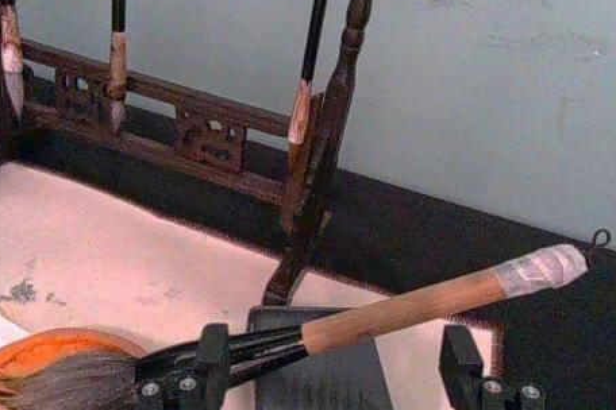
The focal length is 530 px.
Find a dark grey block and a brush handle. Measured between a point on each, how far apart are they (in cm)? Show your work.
Dark grey block: at (328, 401), depth: about 22.3 cm
Brush handle: at (547, 267), depth: about 20.6 cm
Offset across the image: about 10.3 cm
Depth offset = 22.3 - 20.6 = 1.7 cm
Total distance = sqrt(offset across the image^2 + depth offset^2) = sqrt(10.3^2 + 1.7^2) = 10.4 cm
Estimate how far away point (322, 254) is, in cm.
38.7
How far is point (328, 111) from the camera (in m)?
0.299
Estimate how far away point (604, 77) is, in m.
0.404
